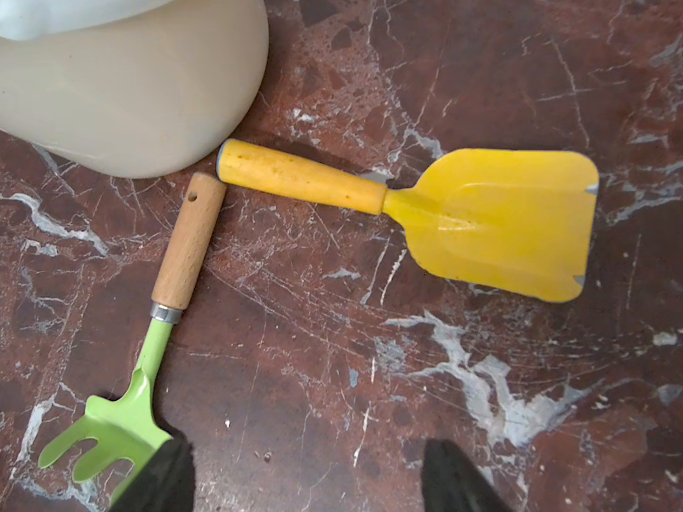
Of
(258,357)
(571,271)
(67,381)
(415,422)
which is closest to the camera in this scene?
(571,271)

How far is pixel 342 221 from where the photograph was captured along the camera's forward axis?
26.0cm

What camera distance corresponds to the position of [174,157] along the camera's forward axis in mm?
257

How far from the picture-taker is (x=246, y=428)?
24.9 cm

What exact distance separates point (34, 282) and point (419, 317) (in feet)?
0.91

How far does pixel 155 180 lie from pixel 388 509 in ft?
0.78

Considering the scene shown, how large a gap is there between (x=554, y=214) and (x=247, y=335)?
177mm

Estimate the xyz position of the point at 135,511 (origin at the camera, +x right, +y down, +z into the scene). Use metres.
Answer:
(-0.034, 0.039, 0.072)

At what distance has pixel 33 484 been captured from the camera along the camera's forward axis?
27.2 centimetres

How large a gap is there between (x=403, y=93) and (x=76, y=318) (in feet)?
0.86

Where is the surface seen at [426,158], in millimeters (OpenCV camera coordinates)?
(49, -55, 256)

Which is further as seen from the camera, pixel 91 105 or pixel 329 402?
pixel 329 402

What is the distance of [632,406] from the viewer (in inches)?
8.44

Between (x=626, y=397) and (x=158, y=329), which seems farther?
(x=158, y=329)

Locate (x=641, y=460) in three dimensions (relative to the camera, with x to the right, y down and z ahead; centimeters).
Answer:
(13.1, 8.2, 21.0)

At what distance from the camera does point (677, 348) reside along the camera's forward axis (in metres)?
0.21

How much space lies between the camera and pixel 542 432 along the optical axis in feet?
0.72

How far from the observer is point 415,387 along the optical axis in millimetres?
235

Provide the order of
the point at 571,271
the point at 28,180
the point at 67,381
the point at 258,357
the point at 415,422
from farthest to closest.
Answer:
the point at 28,180
the point at 67,381
the point at 258,357
the point at 415,422
the point at 571,271

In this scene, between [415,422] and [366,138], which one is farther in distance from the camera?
[366,138]

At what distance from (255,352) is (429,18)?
22.5 cm

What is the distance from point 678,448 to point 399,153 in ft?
0.60

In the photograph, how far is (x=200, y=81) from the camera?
8.43 inches
